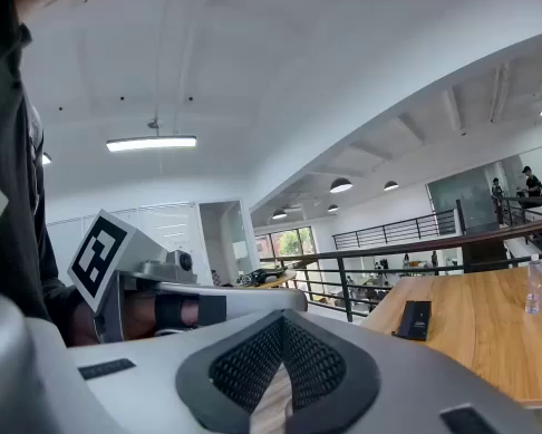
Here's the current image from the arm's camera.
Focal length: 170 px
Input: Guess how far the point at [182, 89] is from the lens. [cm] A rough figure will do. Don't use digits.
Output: Two hundred fifteen centimetres
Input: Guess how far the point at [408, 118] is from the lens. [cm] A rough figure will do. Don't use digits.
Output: Three hundred forty-six centimetres
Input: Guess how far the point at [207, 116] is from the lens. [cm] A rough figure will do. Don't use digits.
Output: Two hundred seventy-five centimetres
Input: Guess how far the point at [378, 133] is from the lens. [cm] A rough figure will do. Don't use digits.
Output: Four hundred thirteen centimetres
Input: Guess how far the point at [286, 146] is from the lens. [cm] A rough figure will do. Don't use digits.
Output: Two hundred forty-seven centimetres
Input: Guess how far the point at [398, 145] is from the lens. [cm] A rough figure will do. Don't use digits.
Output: Four hundred seventy-five centimetres
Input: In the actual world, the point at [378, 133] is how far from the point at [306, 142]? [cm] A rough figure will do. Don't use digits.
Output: Three hundred sixty-five centimetres
